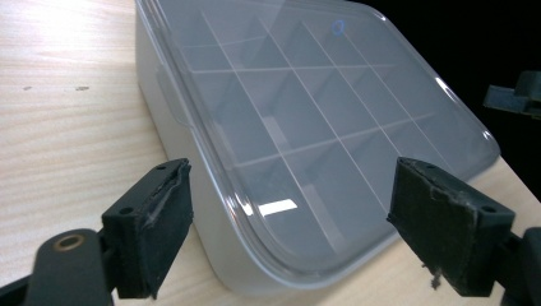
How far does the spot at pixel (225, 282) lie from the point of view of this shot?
17.7 centimetres

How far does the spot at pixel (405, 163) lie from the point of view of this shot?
9.1 centimetres

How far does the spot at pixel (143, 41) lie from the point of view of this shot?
18.2 centimetres

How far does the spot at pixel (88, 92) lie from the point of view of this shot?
21.5 centimetres

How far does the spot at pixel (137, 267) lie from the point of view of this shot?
6.5 centimetres

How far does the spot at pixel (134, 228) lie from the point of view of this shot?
6.2 centimetres

